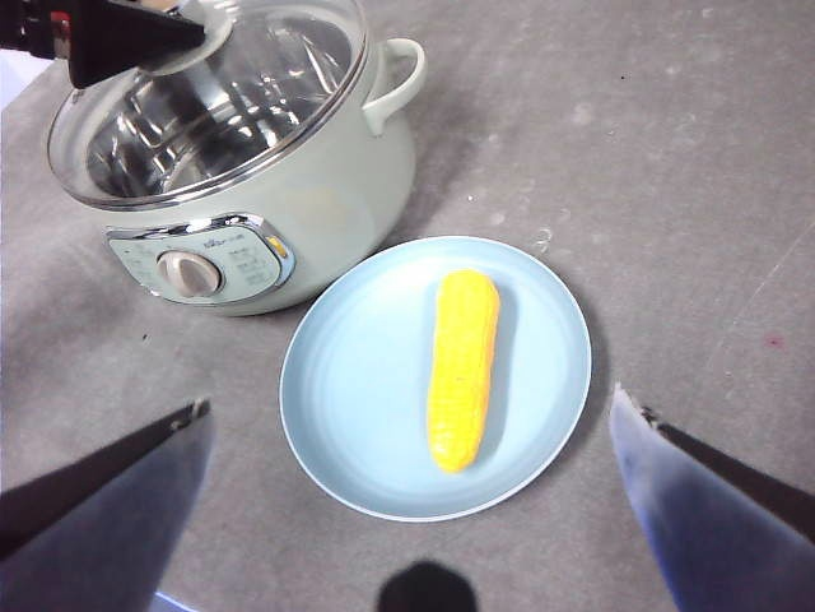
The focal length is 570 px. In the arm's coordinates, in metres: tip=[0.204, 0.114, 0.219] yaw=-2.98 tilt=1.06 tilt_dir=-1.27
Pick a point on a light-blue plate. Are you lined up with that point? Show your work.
Light-blue plate: at (345, 381)
Where the gripper would land if lowered straight down: (506, 607)
Error right in the image ≈ -0.096 m
Error up in the image ≈ 0.139 m
Image right, in the arm's axes = (cos(yaw), sin(yaw)) = (cos(-2.98), sin(-2.98)) = (-0.987, -0.161)
Image up, in the arm's axes = (-sin(yaw), cos(yaw)) = (0.161, -0.987)
Move = error right · image right + error up · image up = -0.096 · (-0.987, -0.161) + 0.139 · (0.161, -0.987) = (0.117, -0.122) m
Goal = tip + move = (0.204, 0.114) + (0.117, -0.122) = (0.321, -0.008) m
Length of the move = √(0.117² + (-0.122)²) = 0.169 m
Lined up (within 0.02 m)? 0.169 ≥ 0.02, so no
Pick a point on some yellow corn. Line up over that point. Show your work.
Yellow corn: at (464, 367)
Where the gripper would land if lowered straight down: (506, 607)
Error right in the image ≈ -0.009 m
Error up in the image ≈ 0.118 m
Image right, in the arm's axes = (cos(yaw), sin(yaw)) = (cos(-2.98), sin(-2.98)) = (-0.987, -0.161)
Image up, in the arm's axes = (-sin(yaw), cos(yaw)) = (0.161, -0.987)
Move = error right · image right + error up · image up = -0.009 · (-0.987, -0.161) + 0.118 · (0.161, -0.987) = (0.028, -0.115) m
Goal = tip + move = (0.204, 0.114) + (0.028, -0.115) = (0.232, -0.001) m
Length of the move = √(0.028² + (-0.115)²) = 0.118 m
Lined up already (within 0.02 m)? 0.118 ≥ 0.02, so no
